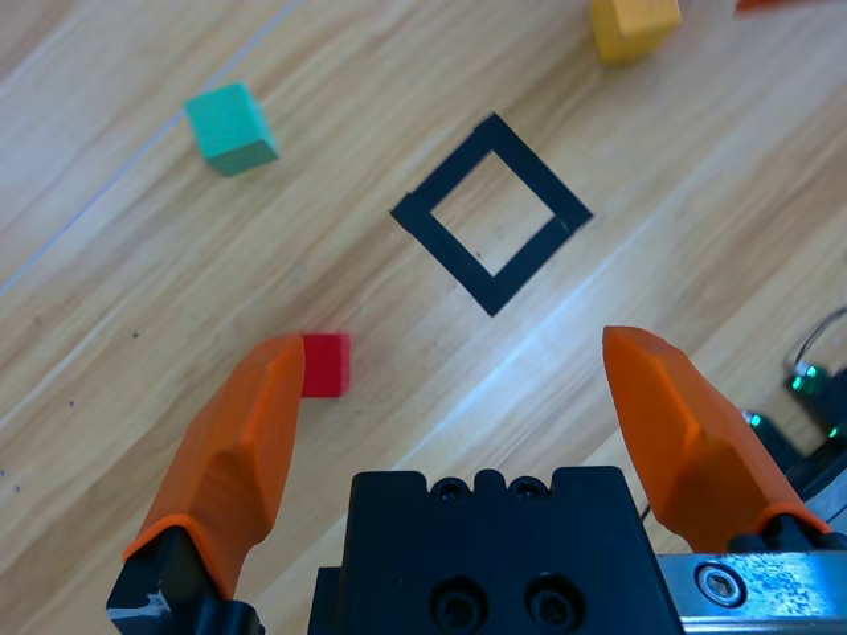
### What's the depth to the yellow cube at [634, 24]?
32.5 centimeters

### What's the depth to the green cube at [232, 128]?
32.4 centimeters

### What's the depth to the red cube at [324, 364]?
32.5 centimeters

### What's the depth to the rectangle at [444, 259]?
36.6 centimeters

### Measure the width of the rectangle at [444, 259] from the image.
10.2 centimeters

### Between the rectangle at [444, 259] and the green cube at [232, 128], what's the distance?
16.0 centimeters

